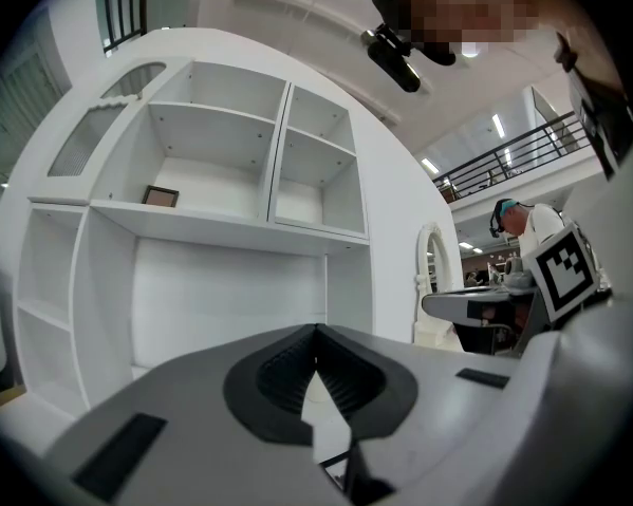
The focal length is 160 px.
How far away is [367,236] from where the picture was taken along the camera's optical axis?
1.441 feet

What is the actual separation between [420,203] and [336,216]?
3.484 ft

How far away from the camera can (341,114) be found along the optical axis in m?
0.569

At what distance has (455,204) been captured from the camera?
278.4 cm

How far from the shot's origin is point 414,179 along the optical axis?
1.255 m

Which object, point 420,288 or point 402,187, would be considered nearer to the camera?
point 420,288

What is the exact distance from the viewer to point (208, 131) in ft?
1.143

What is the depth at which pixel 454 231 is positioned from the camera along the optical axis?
1.628 meters

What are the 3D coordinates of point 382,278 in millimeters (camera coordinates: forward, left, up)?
(788, -338, -132)

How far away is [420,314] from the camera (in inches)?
34.89

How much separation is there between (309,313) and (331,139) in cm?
78.2

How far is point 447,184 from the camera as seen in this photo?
3.192 m

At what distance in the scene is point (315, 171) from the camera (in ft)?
1.881

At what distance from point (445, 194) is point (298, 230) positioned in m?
4.594

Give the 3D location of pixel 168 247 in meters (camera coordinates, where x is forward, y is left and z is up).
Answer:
(0.395, 0.470, 0.013)

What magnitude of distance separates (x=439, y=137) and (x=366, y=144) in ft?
14.164

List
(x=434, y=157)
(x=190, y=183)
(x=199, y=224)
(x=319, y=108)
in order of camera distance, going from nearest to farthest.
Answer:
(x=199, y=224) → (x=190, y=183) → (x=319, y=108) → (x=434, y=157)

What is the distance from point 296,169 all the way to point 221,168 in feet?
0.939

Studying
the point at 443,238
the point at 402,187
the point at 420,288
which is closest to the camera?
the point at 420,288

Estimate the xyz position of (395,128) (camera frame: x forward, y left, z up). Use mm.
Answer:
(3658, -2352, 3639)

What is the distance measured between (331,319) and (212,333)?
0.412 m

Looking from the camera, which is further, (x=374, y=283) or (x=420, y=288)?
(x=420, y=288)

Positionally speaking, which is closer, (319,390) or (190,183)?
(319,390)
